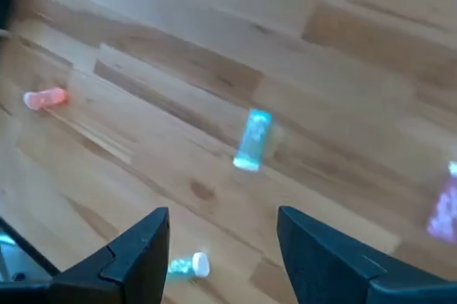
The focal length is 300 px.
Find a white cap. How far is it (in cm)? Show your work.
Pixel: (200, 264)
Opposite edges: (201, 252), (201, 276)
Apparent size = 276 - 252 = 24 px
Actual size ≈ 3.0 cm
Depth = focal length * actual size / apparent size = 300 * 3.0 / 24 = 37.5 cm
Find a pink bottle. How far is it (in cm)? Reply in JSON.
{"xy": [38, 100], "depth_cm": 45.2}
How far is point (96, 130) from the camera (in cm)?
43.1
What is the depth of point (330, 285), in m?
0.073
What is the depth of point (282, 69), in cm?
31.5
